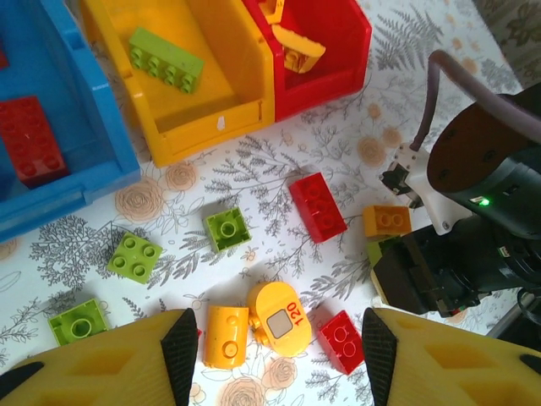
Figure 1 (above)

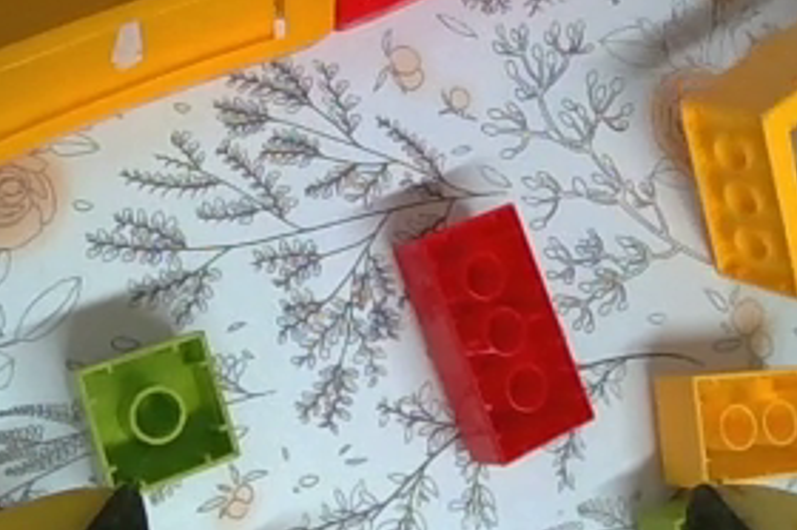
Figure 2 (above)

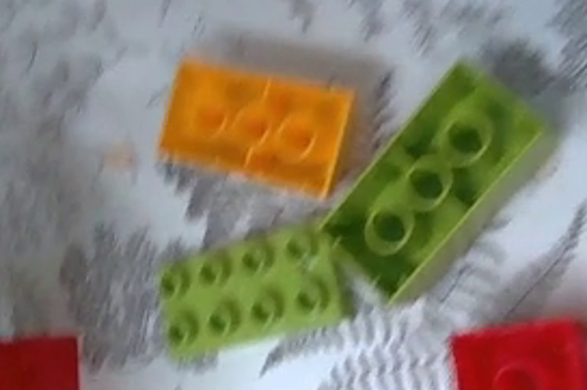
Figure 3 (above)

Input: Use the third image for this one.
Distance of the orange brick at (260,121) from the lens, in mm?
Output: 258
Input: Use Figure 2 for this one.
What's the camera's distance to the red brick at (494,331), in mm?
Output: 303
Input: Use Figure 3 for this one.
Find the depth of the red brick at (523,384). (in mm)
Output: 212
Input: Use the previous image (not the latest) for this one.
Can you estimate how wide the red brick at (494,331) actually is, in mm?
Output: 37
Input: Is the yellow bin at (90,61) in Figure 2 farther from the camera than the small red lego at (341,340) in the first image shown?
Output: No
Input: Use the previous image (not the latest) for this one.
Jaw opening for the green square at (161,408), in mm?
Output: 33
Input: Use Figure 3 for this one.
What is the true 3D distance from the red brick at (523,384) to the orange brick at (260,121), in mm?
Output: 109
